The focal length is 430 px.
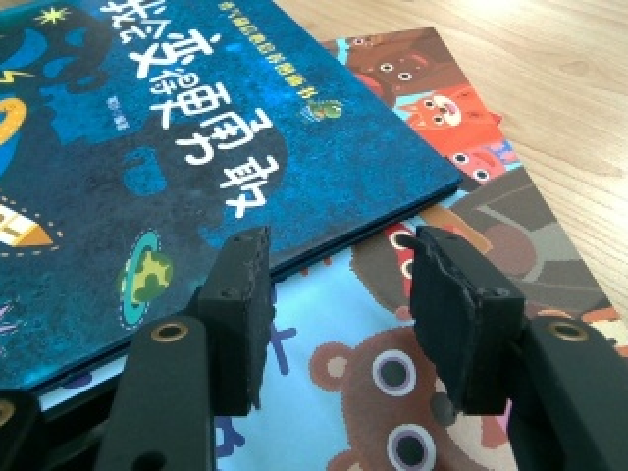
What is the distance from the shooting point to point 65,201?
137mm

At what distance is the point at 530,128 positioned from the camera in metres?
0.192

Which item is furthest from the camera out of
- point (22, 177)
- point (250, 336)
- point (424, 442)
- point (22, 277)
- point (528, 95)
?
point (528, 95)

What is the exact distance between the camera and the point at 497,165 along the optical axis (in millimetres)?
151

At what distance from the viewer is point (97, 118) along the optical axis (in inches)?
6.36

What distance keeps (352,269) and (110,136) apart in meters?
0.102

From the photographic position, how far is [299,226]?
128mm

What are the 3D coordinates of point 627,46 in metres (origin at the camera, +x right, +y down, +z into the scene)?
(0.165, -0.100, 0.226)

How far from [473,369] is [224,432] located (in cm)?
6.3

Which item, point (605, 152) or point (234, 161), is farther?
point (605, 152)

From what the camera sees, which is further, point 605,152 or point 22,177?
point 605,152

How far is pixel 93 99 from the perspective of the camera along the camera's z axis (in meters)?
0.169

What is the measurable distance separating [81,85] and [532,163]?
0.627 ft

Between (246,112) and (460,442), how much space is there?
4.99 inches

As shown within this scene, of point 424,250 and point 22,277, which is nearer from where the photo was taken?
point 424,250

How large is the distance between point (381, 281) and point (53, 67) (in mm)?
170

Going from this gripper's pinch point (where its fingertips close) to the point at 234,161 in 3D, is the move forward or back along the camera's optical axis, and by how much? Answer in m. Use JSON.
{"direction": "forward", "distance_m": 0.032}

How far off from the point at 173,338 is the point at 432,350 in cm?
5.0

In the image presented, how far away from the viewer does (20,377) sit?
0.340 ft

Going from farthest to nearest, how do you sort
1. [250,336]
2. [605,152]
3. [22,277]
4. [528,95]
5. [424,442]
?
[528,95] > [605,152] > [22,277] > [424,442] > [250,336]

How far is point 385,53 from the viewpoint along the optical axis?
0.634 feet

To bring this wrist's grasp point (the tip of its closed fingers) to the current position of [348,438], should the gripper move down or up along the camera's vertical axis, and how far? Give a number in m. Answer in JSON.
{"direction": "down", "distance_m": 0.042}

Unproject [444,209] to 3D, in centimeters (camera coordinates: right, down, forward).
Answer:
(4.3, -0.9, 14.1)

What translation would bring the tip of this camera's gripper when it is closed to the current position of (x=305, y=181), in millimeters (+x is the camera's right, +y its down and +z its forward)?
(-10, -24, 26)

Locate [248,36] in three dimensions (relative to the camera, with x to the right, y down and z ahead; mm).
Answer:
(-30, -90, 192)

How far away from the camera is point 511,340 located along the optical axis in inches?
2.73

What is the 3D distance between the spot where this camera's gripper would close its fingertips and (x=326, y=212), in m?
0.022
